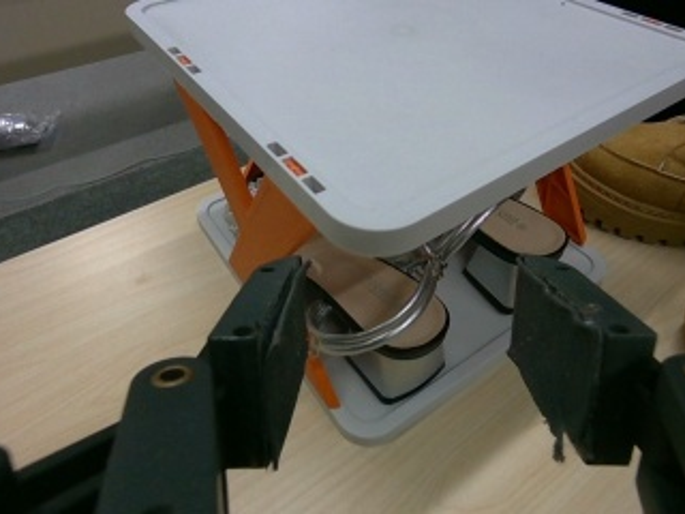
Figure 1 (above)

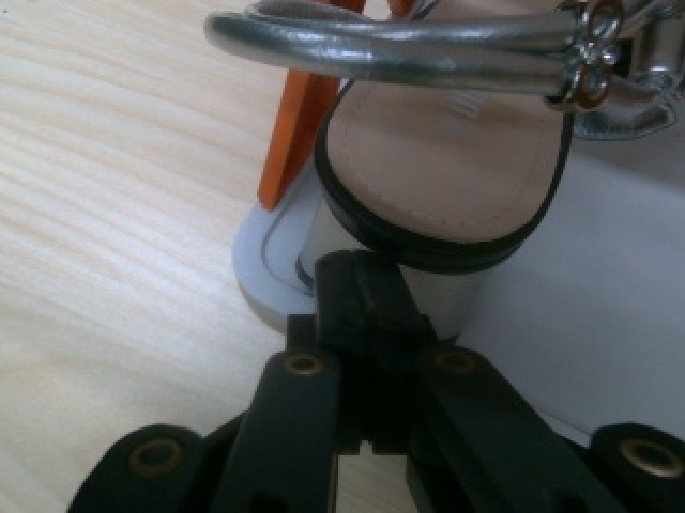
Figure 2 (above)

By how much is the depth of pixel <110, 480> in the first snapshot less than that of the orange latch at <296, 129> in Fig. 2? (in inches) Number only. 3.5
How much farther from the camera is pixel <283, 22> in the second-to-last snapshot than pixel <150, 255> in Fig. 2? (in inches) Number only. 4.4
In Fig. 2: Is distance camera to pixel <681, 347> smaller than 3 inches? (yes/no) No.
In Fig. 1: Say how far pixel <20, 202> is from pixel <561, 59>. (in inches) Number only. 63.1
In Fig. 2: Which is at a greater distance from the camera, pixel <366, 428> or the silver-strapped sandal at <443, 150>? silver-strapped sandal at <443, 150>
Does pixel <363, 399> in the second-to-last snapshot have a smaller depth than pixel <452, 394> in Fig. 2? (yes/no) No.
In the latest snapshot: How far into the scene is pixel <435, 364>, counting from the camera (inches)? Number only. 2.9
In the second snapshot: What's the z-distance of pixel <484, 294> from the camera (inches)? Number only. 5.8
